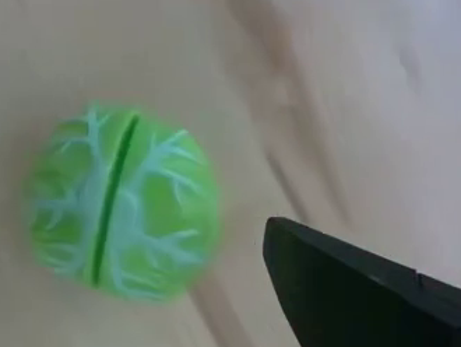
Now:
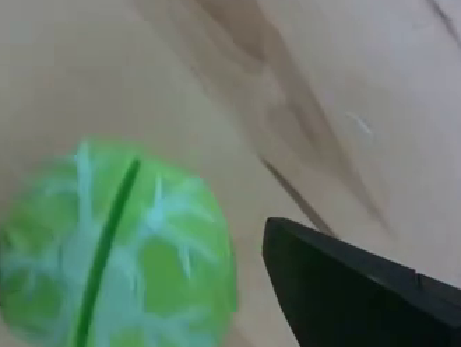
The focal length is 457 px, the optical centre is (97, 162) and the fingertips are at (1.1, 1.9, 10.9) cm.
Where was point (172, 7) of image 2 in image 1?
[218, 9]
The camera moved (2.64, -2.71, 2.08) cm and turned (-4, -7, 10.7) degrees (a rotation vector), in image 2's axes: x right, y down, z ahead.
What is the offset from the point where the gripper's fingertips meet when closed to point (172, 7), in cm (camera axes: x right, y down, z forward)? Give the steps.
Match in image 1: (218, 9)
Lens distortion: small
With the camera's turn undone = (218, 9) rotated by (4, 7, -10.7) degrees = (248, -61)
Disparity in x = 248 − 172 = 76 px
Pixels from centre = 248 − 97 = 151 px
Depth = (focal length × move right − pixels from centre × move ahead) / disparity = (457 × 2.64 − 151 × 2.08) / 76 = (1206.48 − 314.08) / 76 = 892.4 / 76 = 11.7 cm
Right of the camera = (x − centre x) × depth / focal length = (172 − 97) × 11.7 / 457 = 1.9 cm
Down from the camera = (y − centre y) × depth / focal length = (7 − 162) × 11.7 / 457 = -4.0 cm
Offset = (right, down, depth) − fingertips = (1.9, -4.0, 11.7) − (1.1, 1.9, 10.9) = (0.8, -5.9, 0.8) cm
Would the fingertips close on that exact spot? no
